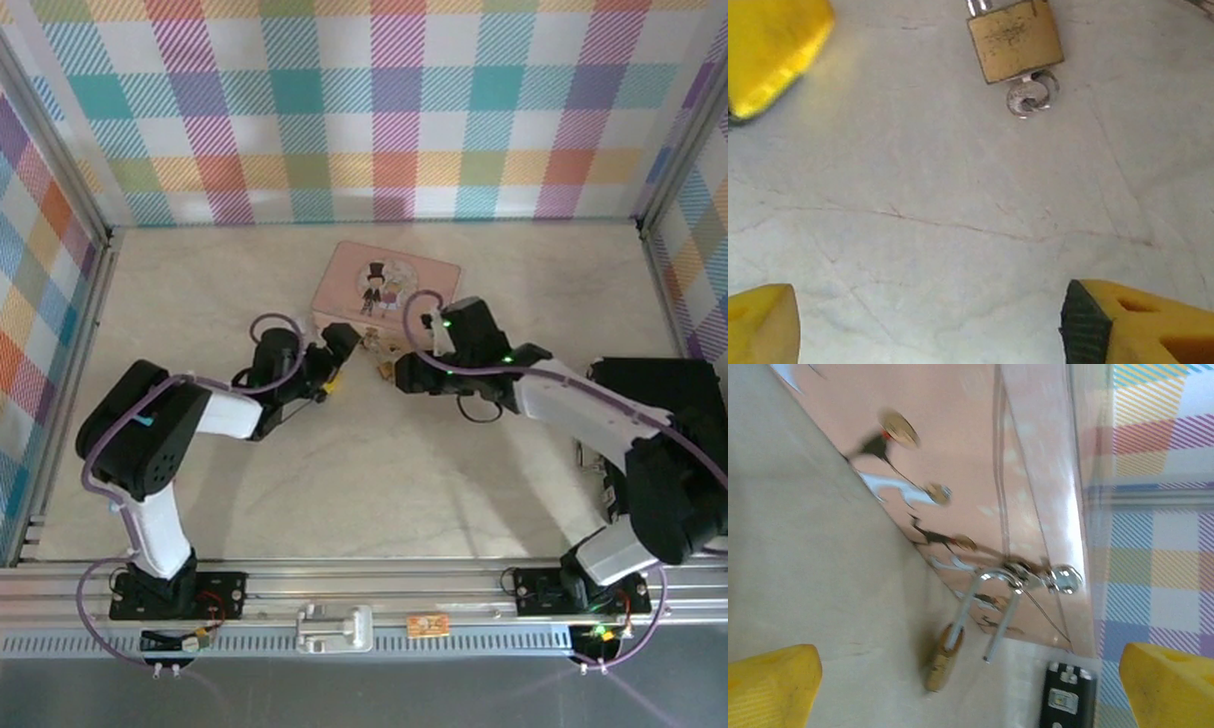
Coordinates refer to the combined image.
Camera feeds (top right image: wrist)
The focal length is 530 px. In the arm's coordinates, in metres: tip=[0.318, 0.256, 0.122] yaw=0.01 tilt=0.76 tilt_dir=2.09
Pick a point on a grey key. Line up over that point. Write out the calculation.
Grey key: at (1033, 96)
Spot straight below the gripper: (1059, 260)
Error right in the picture ≈ -0.006 m
Error up in the picture ≈ 0.060 m
Picture right, in the arm's axes = (cos(yaw), sin(yaw)) = (cos(0.01), sin(0.01)) = (1.000, 0.010)
Picture up, in the arm's axes = (-sin(yaw), cos(yaw)) = (-0.010, 1.000)
Move = error right * picture right + error up * picture up = -0.006 * (1.000, 0.010) + 0.060 * (-0.010, 1.000) = (-0.007, 0.060) m
Target = tip + move = (0.318, 0.256) + (-0.007, 0.060) = (0.311, 0.316) m
Distance to move = sqrt((-0.007)^2 + 0.060^2) = 0.060 m
Lined up before the move (within 0.02 m)? 0.060 >= 0.02, so no
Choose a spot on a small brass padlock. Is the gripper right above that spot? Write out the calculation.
Small brass padlock: at (1014, 39)
Spot straight below the gripper: (1059, 260)
Error right in the picture ≈ -0.008 m
Error up in the picture ≈ 0.078 m
Picture right, in the arm's axes = (cos(yaw), sin(yaw)) = (cos(0.01), sin(0.01)) = (1.000, 0.010)
Picture up, in the arm's axes = (-sin(yaw), cos(yaw)) = (-0.010, 1.000)
Move = error right * picture right + error up * picture up = -0.008 * (1.000, 0.010) + 0.078 * (-0.010, 1.000) = (-0.009, 0.078) m
Target = tip + move = (0.318, 0.256) + (-0.009, 0.078) = (0.309, 0.334) m
Distance to move = sqrt((-0.009)^2 + 0.078^2) = 0.079 m
Lined up (within 0.02 m)? 0.079 >= 0.02, so no
